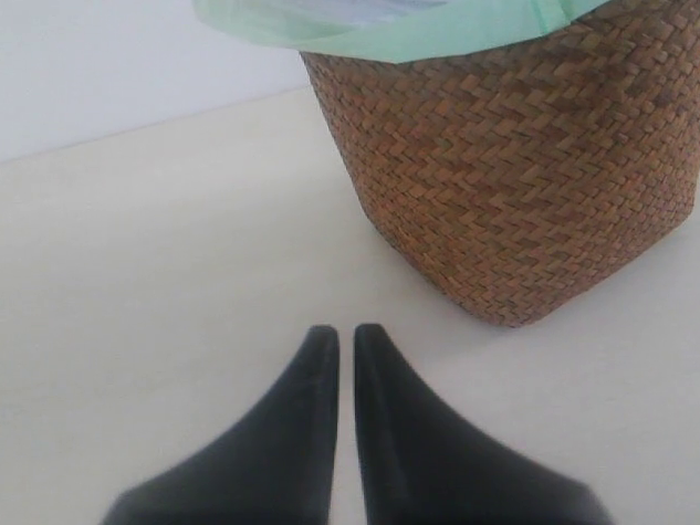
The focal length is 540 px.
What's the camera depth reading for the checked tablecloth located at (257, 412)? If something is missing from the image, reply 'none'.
none

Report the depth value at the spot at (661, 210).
304 millimetres

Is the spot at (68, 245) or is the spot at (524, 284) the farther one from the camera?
The spot at (68, 245)

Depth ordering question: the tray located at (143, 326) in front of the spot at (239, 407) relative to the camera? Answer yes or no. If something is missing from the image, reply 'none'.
none

